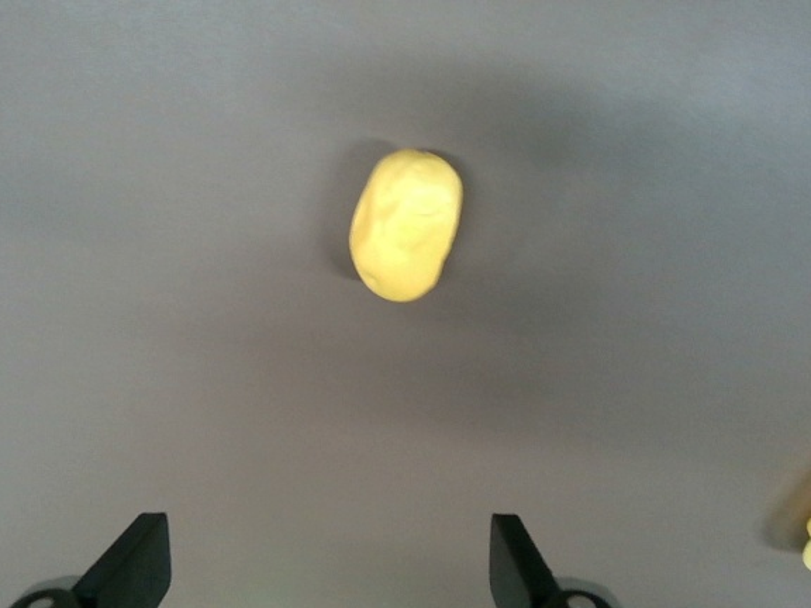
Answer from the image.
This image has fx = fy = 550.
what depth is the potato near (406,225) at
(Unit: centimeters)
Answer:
Roughly 28.6 centimeters.
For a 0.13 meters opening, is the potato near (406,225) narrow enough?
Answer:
Yes.
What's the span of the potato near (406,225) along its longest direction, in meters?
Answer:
Roughly 0.085 meters.
